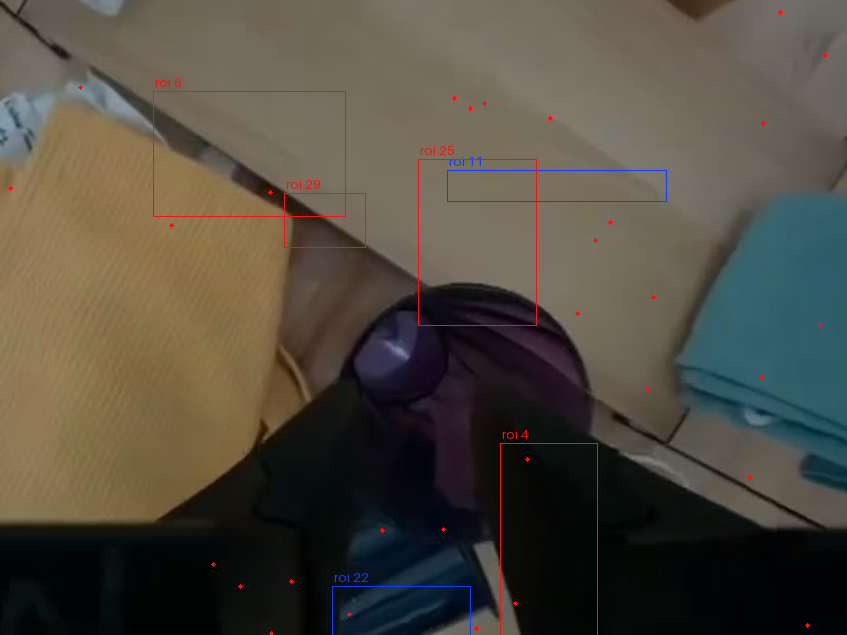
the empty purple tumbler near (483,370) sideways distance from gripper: Right: 1 inch
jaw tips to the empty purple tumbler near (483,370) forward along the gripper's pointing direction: 3 inches
